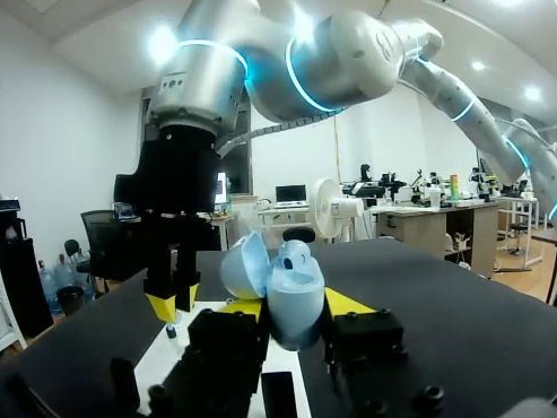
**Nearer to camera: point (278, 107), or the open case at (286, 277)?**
Depth-wise, of point (278, 107) and the open case at (286, 277), the nearer is the open case at (286, 277).

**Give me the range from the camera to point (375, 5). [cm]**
Along the camera's viewing axis, point (375, 5) is 133 centimeters out.

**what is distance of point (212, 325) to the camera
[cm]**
The camera sees point (212, 325) at a depth of 7 centimeters.

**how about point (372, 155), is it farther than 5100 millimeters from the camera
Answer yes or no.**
No.

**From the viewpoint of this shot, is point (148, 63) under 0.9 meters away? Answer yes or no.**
No.

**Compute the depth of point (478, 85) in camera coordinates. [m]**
Point (478, 85) has a depth from the camera of 2.25 meters.

